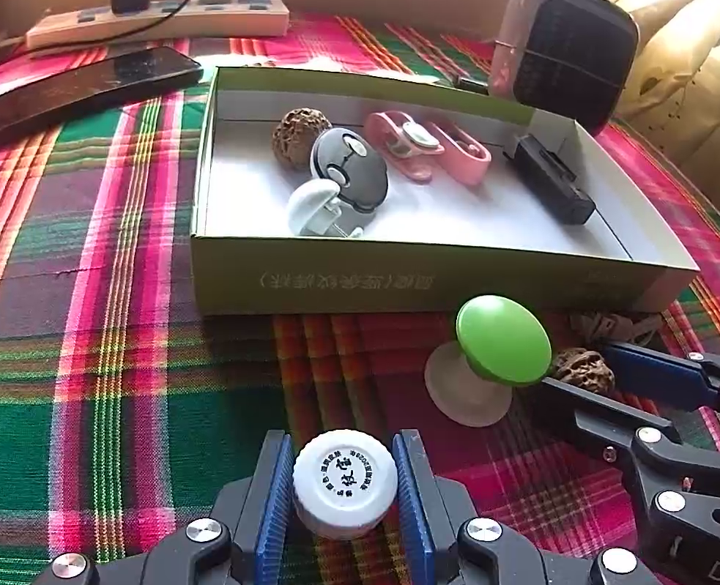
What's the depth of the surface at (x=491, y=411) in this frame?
The surface at (x=491, y=411) sits about 145 mm away.
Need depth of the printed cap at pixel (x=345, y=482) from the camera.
Close to 103 mm.
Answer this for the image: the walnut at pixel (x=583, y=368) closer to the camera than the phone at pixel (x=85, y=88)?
yep
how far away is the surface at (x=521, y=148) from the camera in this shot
Estimated at 257 mm.
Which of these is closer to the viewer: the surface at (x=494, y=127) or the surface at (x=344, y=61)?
Pretty sure it's the surface at (x=494, y=127).
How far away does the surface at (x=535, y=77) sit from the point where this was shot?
309 mm or so.
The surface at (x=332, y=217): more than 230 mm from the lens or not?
nope
